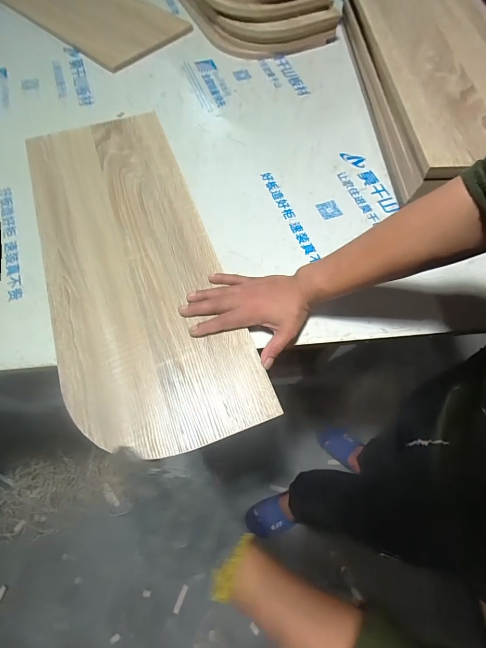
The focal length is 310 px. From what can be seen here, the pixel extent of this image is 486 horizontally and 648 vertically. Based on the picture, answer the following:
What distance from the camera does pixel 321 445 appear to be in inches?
42.24

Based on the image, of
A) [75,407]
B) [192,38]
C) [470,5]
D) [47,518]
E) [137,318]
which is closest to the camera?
[75,407]

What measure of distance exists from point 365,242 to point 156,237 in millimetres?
295

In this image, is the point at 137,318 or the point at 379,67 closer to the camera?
the point at 137,318

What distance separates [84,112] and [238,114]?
0.30m

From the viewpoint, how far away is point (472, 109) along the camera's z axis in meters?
0.46

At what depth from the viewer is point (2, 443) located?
3.753 feet

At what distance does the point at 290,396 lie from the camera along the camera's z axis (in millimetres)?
1053

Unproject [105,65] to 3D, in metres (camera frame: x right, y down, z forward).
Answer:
(-0.290, -0.547, 0.656)

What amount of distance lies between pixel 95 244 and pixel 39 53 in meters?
0.56

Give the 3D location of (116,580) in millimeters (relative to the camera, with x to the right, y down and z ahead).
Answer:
(-388, 787, 951)

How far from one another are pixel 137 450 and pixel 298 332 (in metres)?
0.23

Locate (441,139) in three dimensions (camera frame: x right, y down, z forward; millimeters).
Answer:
(282, -263, 441)

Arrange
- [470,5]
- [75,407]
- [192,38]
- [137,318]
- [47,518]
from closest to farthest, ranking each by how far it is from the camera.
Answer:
[75,407] < [137,318] < [470,5] < [192,38] < [47,518]

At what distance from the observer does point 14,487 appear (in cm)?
105.0

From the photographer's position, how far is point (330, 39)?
0.70 meters

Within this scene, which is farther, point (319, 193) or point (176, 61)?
point (176, 61)

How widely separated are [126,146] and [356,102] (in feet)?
1.50

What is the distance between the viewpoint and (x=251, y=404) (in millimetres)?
363

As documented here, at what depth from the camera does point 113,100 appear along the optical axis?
1.992 ft

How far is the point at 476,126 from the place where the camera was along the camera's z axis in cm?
44.7

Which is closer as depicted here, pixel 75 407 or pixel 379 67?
pixel 75 407

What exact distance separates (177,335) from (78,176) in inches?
13.70
